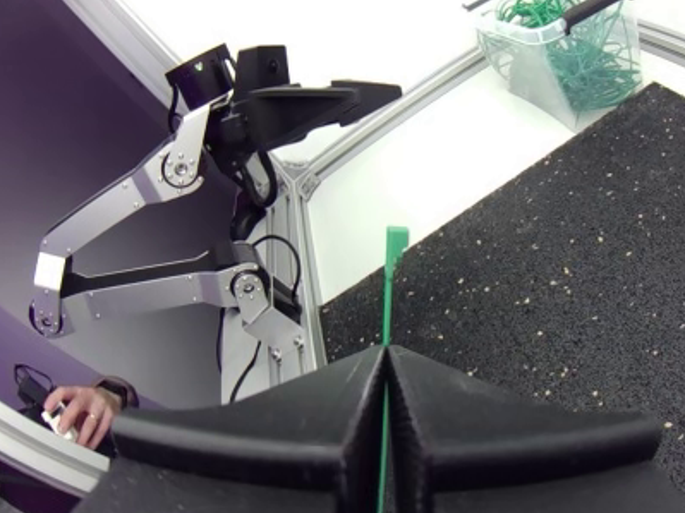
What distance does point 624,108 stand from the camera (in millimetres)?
391

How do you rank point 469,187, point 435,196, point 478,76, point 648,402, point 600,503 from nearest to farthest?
point 600,503 → point 648,402 → point 469,187 → point 435,196 → point 478,76

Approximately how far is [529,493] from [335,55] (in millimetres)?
771

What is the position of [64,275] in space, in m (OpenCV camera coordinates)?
(-0.302, 0.021, 0.342)

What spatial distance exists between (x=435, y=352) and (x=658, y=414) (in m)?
0.231

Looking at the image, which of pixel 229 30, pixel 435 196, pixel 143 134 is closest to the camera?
pixel 435 196

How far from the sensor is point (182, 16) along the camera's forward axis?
1.918 feet

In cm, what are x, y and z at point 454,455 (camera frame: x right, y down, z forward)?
(1.2, 2.3, 3.9)

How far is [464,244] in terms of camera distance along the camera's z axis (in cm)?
44.7

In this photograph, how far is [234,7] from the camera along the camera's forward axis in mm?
595

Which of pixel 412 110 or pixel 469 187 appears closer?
pixel 469 187

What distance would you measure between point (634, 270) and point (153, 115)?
2.910 meters

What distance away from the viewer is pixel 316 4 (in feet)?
2.016

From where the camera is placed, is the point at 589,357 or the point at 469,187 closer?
the point at 589,357

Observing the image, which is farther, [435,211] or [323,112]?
[435,211]

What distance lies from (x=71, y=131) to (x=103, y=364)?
1336 millimetres

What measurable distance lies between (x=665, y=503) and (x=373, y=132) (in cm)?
78.9

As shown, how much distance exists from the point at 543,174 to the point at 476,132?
7.37 inches

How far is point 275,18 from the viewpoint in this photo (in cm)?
62.1

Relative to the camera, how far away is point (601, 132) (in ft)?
1.304

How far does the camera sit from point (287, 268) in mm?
625

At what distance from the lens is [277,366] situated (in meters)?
0.498

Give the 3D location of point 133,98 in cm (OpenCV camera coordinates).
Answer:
(-153.8, -110.8, 235.5)
